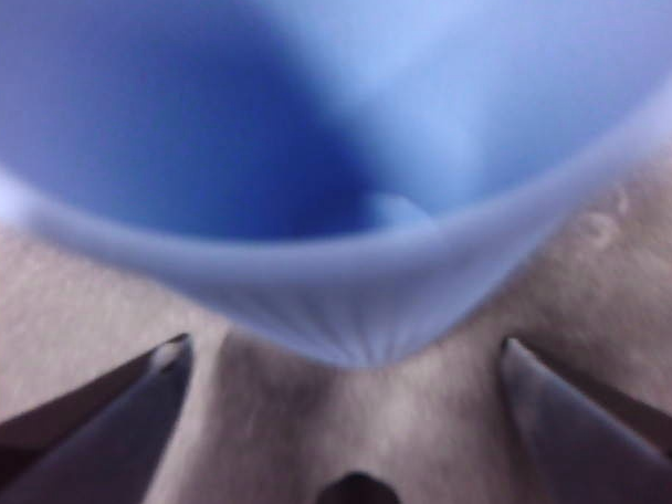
Query: What's the camera depth reading for the spot at column 382, row 242 in metres?
Result: 0.104 meters
Query: What's the camera depth reading for the spot at column 403, row 439 in metres?
Result: 0.085 meters
Query: Estimate the distance from the camera to the cup at column 342, row 153. I need it in metres.
Result: 0.132 meters
